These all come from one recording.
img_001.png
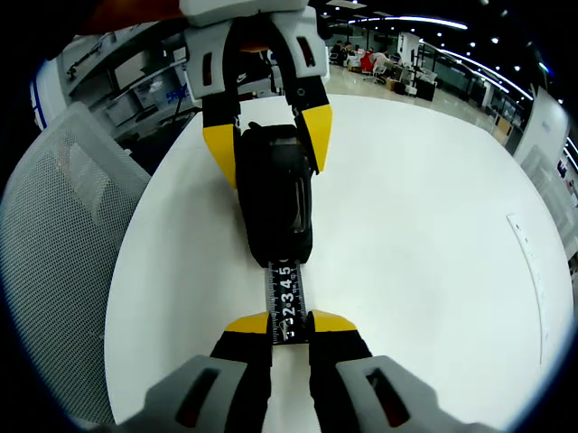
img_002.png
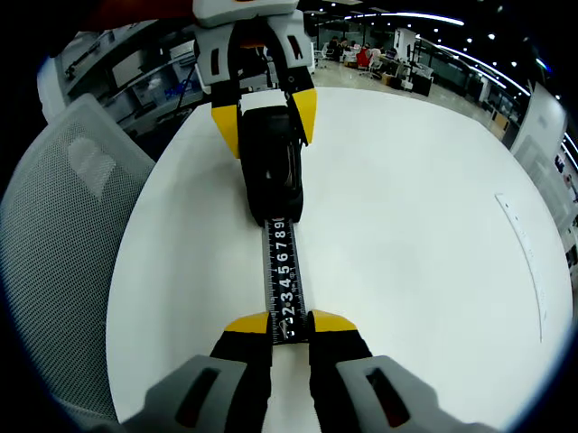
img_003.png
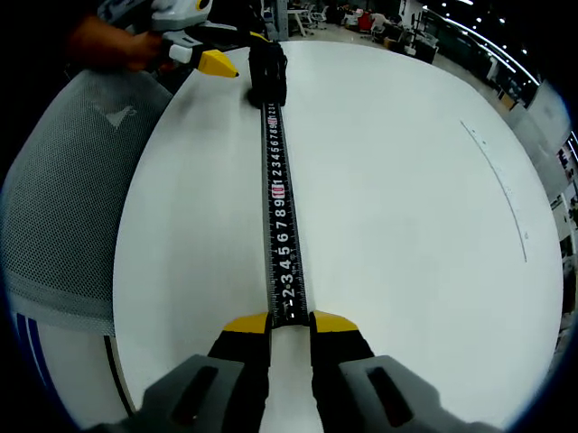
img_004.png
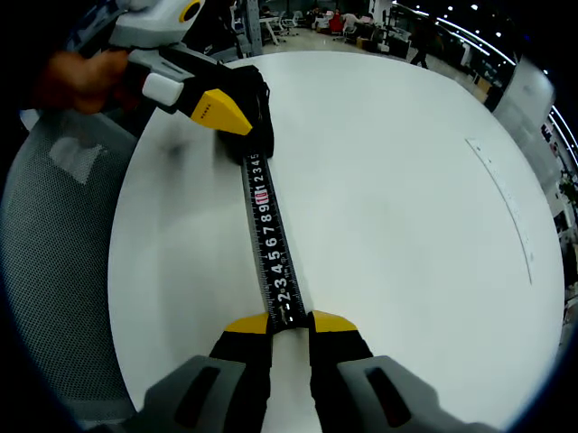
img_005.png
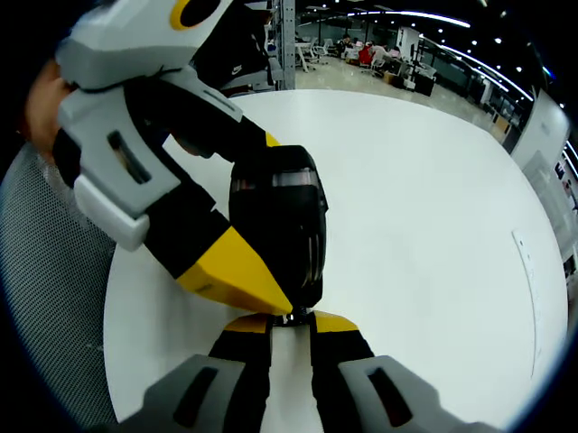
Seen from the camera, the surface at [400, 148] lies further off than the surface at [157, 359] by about 14.4 centimetres.
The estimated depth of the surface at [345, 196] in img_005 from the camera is 18.4 centimetres.
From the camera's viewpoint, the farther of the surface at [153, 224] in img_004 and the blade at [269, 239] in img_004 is the surface at [153, 224] in img_004.
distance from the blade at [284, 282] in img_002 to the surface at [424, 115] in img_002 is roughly 54.5 centimetres
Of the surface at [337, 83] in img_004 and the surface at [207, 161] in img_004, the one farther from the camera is the surface at [337, 83] in img_004.
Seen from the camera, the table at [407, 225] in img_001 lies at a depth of 16.6 centimetres.
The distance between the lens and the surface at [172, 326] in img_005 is 11.4 centimetres.
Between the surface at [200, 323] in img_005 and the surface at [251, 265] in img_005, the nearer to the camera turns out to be the surface at [251, 265] in img_005.
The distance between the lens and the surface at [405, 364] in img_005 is 9.5 centimetres.
